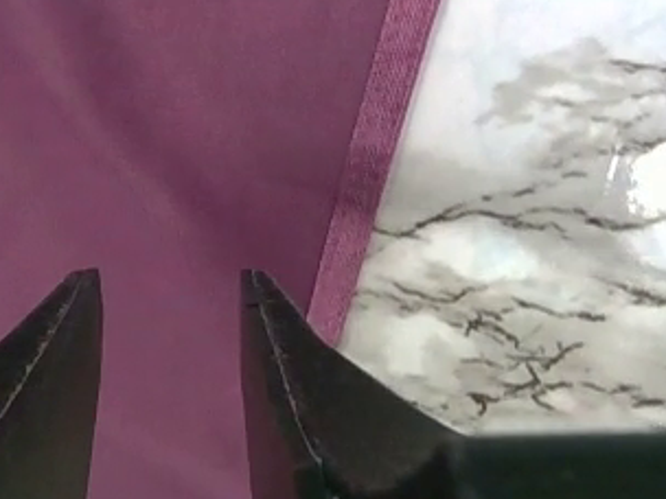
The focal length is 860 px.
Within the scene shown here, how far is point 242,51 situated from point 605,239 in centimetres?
7.6

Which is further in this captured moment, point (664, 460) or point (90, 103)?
point (90, 103)

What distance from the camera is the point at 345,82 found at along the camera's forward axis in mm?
161

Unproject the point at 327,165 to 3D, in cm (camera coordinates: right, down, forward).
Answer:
(-0.1, -1.7, 17.0)

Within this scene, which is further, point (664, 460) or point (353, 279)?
point (353, 279)

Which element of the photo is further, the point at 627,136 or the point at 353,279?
the point at 353,279

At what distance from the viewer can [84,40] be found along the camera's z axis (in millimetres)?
167

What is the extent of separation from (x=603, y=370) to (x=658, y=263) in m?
0.026

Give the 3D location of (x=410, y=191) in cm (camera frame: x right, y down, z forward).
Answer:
(1.5, -1.1, 16.9)

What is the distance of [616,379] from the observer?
7.09 inches

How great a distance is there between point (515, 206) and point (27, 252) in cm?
10.9

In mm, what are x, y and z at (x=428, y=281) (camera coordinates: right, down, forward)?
(18, 6, 178)

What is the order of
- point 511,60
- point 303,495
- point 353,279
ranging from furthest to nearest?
point 353,279, point 511,60, point 303,495

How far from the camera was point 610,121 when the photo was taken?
15.5 centimetres

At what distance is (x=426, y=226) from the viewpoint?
0.172 metres

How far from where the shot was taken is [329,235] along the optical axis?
0.177 m

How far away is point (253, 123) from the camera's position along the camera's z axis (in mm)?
168

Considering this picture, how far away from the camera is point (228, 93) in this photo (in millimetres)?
166

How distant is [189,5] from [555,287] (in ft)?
0.289

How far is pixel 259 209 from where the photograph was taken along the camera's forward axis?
17.7cm

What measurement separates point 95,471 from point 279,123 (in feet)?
0.375

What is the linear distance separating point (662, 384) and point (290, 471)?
128mm

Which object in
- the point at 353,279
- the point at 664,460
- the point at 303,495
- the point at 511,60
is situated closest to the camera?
the point at 664,460
